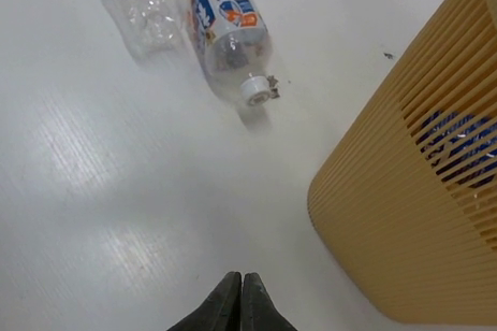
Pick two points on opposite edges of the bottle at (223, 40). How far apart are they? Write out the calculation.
True size ≈ 7.6 cm
Edge pixels: (196, 51), (265, 26)
Apparent size = √((265 − 196)² + (51 − 26)²) = 73 px
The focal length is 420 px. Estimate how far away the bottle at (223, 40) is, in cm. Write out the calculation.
Depth = focal length × true size ÷ apparent size = 420 × 7.6 ÷ 73 = 43.7 cm
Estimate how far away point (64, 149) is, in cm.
39.7
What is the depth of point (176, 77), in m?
0.45
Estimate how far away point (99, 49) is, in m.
0.43
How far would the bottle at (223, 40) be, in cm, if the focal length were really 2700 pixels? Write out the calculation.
Depth = focal length × true size ÷ apparent size = 2700 × 7.6 ÷ 73 = 281.1 cm
